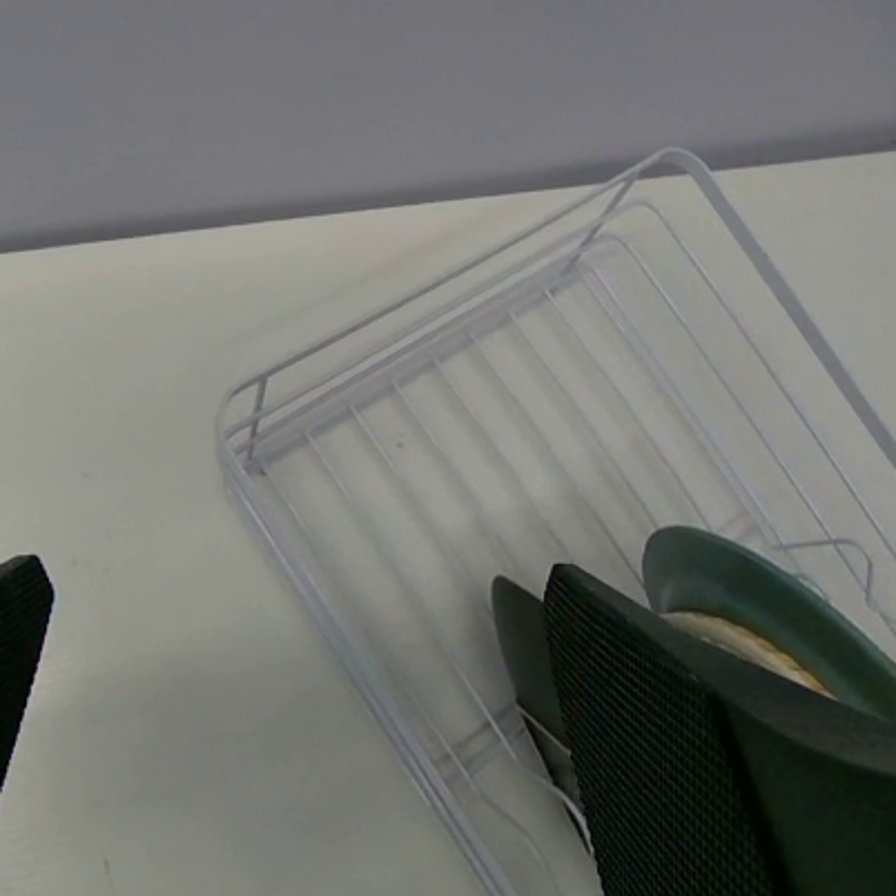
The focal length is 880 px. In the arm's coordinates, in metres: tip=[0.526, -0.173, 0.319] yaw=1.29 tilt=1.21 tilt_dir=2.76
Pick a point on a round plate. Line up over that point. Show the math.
Round plate: pixel (698, 571)
Spot straight below the gripper: (156, 686)
Gap right in the image ≈ 0.217 m
Gap up in the image ≈ 0.047 m
Image right, in the arm's axes = (cos(yaw), sin(yaw)) = (cos(1.29), sin(1.29)) = (0.277, 0.961)
Image up, in the arm's axes = (-sin(yaw), cos(yaw)) = (-0.961, 0.277)
Move = gap right × image right + gap up × image up = 0.217 × (0.277, 0.961) + 0.047 × (-0.961, 0.277) = (0.015, 0.222) m
Target = tip + move = (0.526, -0.173) + (0.015, 0.222) = (0.541, 0.049) m
Distance to move = √(0.015² + 0.222²) = 0.223 m
Lined up before moving (within 0.02 m)? 0.223 ≥ 0.02, so no
